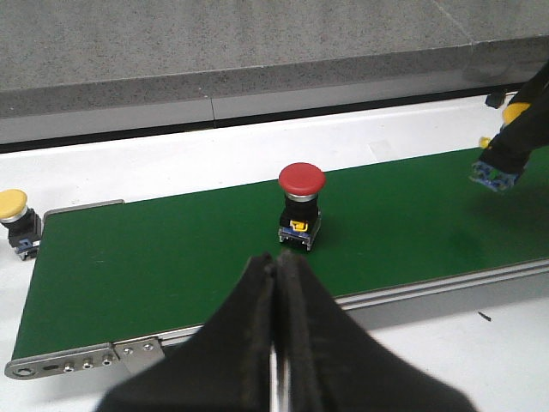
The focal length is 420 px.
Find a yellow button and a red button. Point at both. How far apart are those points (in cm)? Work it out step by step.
Yellow button: pixel (12, 197), depth ≈ 43.0 cm
Red button: pixel (300, 179), depth ≈ 33.7 cm
Gap in the image plane ≈ 28.7 cm
Depth gap = 43.0 - 33.7 = 9.3 cm
Straight-line distance = sqrt(gap in the image plane^2 + depth gap^2) = sqrt(28.7^2 + 9.3^2) = 30.2 cm
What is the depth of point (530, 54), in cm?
61.2
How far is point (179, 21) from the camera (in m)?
0.66
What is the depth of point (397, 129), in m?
0.61
